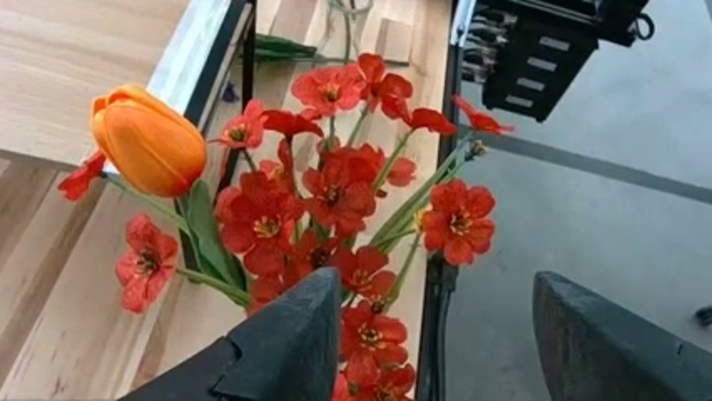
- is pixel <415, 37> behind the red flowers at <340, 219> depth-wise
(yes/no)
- Yes
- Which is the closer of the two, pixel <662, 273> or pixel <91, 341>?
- Pixel <91, 341>
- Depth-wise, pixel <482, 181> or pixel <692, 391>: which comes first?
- Pixel <692, 391>
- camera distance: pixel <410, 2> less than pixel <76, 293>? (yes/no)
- No
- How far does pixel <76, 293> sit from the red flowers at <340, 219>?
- 12.6 inches
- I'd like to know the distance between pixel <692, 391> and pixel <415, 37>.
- 27.7 inches
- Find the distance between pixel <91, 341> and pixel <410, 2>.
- 22.9 inches
